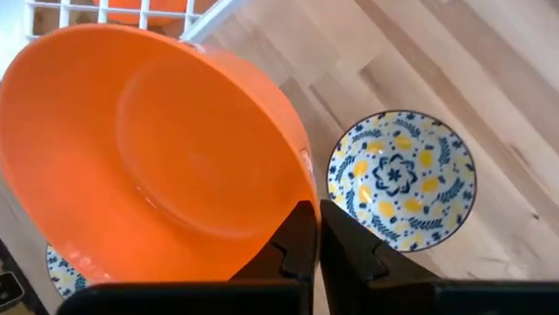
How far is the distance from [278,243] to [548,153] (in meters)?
0.321

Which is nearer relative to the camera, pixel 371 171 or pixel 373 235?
pixel 373 235

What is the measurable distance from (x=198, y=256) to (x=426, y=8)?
30.0 centimetres

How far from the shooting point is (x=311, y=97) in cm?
33.8

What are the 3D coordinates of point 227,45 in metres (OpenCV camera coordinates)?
(-0.058, -0.125, 0.360)

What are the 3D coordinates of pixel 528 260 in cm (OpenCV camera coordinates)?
(23.4, 9.6, 29.0)

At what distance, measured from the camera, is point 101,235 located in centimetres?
14.4

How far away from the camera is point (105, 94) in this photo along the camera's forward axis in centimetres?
13.3

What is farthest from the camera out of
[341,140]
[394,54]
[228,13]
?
[394,54]

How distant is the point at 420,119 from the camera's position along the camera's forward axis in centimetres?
26.3

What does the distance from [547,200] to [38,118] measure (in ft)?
1.238

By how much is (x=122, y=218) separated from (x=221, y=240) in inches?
1.84

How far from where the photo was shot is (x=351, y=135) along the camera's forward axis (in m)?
0.281

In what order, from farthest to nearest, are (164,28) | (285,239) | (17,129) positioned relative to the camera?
(164,28) → (17,129) → (285,239)

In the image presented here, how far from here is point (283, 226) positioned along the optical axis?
0.270 feet

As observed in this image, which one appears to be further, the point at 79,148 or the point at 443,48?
the point at 443,48

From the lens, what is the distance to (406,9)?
30.6cm

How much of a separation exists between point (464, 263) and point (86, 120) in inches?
13.22

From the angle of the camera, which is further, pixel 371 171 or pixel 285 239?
pixel 371 171

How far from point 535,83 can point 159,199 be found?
0.326 metres

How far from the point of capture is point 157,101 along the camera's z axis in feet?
0.450

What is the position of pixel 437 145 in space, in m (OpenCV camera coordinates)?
(0.141, -0.011, 0.282)

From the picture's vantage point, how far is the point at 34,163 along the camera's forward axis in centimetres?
12.9
